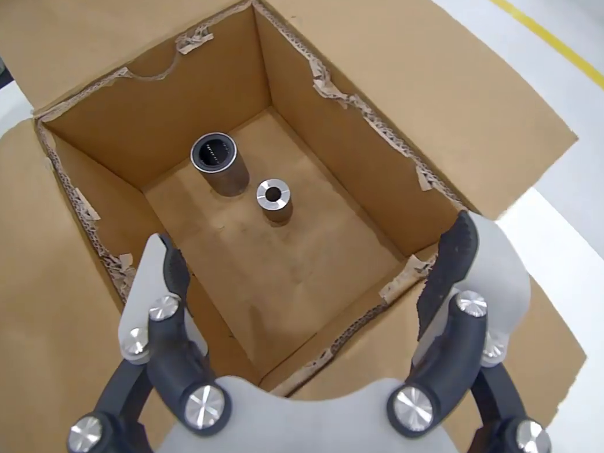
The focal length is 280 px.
How should the hollow grey metal cylinder at x=231, y=176 be displaced, using the camera's left/right, up/down and forward/back directions, so that it sits where the brown cardboard box at x=345, y=87 is? I need it in centimeters.
Right 12.4 cm / up 6.7 cm / back 7.9 cm.

Is the 8 cm opening of the gripper wide enough for the hollow grey metal cylinder? Reply YES or NO.
YES.

